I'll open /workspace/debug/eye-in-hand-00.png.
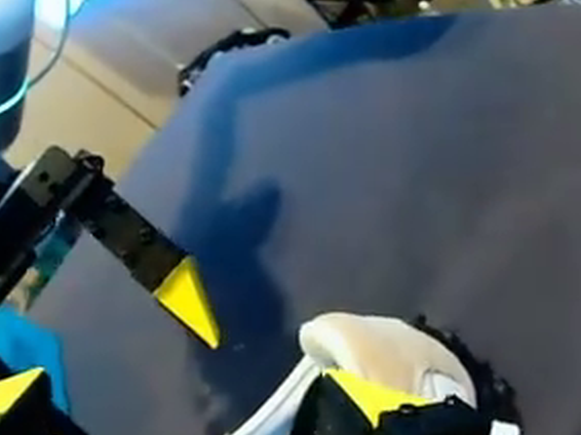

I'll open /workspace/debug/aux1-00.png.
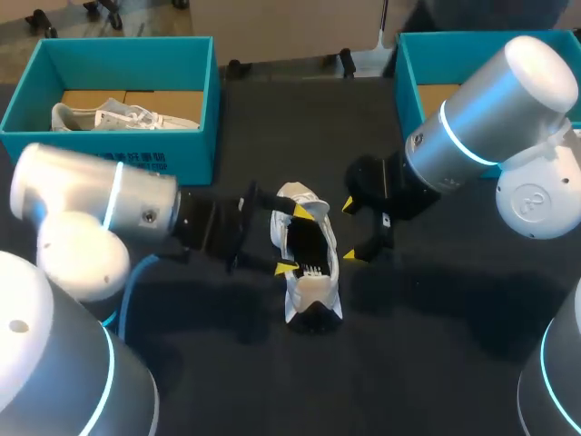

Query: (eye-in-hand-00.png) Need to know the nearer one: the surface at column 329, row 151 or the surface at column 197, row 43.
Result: The surface at column 329, row 151.
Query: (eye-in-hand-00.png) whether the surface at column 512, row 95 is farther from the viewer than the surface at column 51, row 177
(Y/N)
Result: Y.
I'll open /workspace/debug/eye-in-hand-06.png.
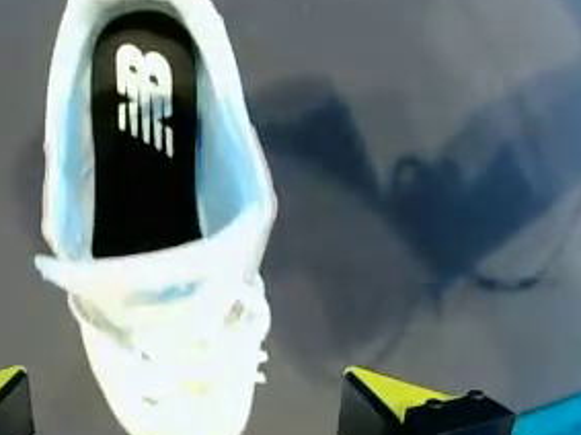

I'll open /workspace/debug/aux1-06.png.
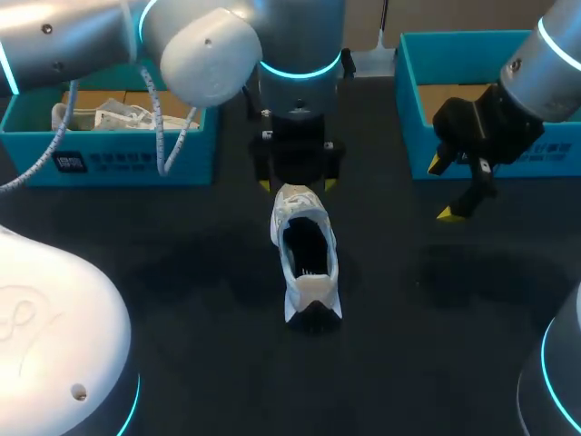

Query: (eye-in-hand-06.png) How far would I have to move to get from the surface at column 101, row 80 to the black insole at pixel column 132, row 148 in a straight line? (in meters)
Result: 0.040 meters.
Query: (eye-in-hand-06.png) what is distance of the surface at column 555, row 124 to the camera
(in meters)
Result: 0.333 meters.
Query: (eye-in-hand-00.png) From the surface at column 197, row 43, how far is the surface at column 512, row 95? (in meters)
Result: 1.993 meters.
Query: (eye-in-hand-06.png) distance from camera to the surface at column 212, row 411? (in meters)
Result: 0.211 meters.
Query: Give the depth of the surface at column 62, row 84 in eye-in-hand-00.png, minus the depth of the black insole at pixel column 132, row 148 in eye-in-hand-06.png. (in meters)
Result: 1.719 meters.
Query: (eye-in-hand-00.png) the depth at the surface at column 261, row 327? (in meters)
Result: 0.355 meters.
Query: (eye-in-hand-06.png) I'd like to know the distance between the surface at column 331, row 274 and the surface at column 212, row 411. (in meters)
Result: 0.124 meters.
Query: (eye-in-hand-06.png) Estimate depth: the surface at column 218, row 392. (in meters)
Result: 0.206 meters.
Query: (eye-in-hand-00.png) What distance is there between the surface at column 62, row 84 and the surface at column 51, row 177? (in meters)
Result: 2.165 meters.
